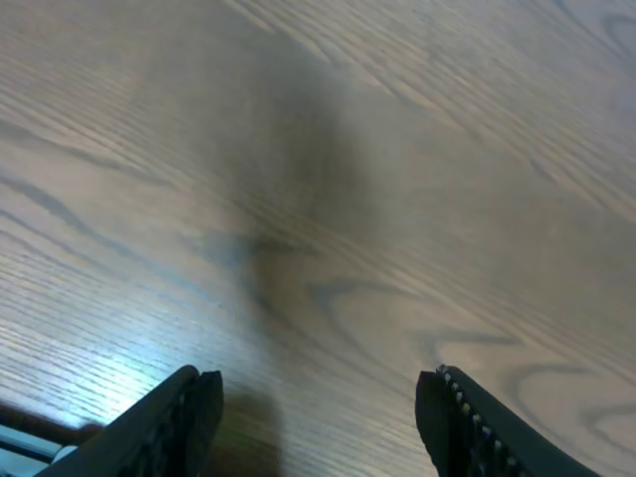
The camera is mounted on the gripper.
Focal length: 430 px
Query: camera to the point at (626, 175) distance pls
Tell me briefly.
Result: 49.8 centimetres from the camera.
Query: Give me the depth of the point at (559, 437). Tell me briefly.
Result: Approximately 41.6 centimetres.
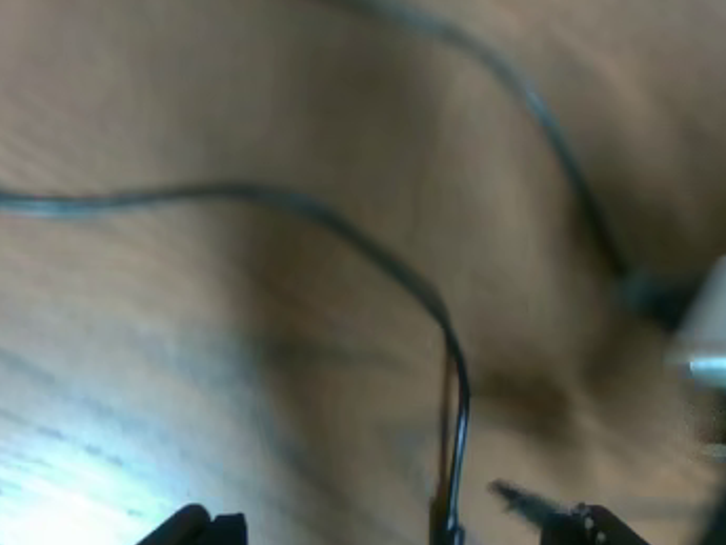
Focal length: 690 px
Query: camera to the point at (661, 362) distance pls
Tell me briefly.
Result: 36.1 centimetres from the camera.
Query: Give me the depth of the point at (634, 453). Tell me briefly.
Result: Approximately 35.0 centimetres.
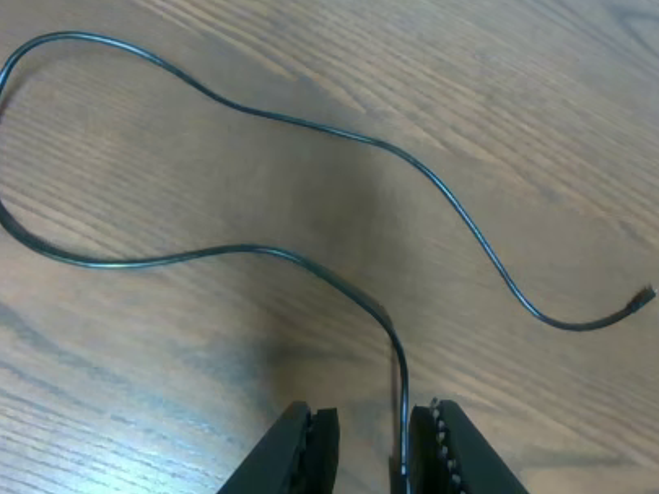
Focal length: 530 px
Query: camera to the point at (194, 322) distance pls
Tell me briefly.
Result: 34.8 centimetres from the camera.
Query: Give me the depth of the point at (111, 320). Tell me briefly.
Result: Approximately 33.9 centimetres.
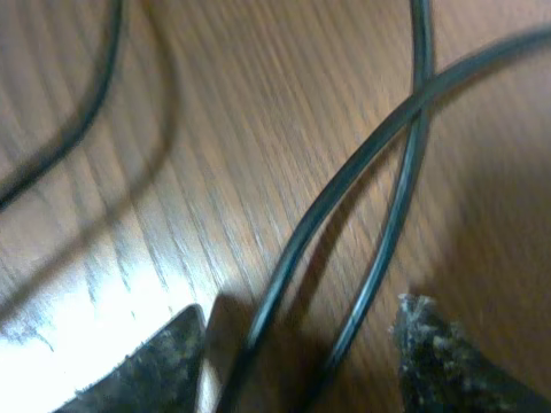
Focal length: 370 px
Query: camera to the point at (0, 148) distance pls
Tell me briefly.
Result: 11.2 centimetres from the camera.
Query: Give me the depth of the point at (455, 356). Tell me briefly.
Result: Approximately 6.5 centimetres.
